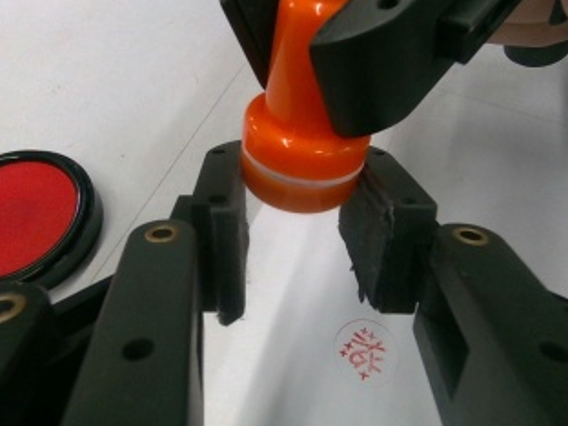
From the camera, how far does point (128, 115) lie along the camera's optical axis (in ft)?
0.657

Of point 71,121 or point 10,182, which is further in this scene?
point 71,121

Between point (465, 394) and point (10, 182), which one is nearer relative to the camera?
point (465, 394)

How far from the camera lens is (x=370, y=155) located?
108 mm

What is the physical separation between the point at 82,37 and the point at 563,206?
274mm

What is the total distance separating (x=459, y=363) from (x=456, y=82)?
0.188 m

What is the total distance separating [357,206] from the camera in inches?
3.98

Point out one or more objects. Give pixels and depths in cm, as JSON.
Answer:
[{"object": "stamp", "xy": [301, 153], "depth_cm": 7.8}, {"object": "white sheet", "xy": [48, 77], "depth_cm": 21.4}]

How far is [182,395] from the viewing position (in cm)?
4.5

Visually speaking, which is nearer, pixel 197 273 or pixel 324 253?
pixel 197 273

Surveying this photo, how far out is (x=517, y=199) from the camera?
18.1cm

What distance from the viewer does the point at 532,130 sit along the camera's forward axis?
0.205 meters

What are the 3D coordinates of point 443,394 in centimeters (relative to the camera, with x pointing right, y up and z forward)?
(3.0, -3.4, 7.6)

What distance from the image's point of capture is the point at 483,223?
174mm

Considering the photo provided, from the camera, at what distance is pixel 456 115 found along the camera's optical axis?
0.208m

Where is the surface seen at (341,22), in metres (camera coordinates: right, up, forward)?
(0.010, 0.033, 0.067)

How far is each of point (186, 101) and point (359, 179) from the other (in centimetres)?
13.8
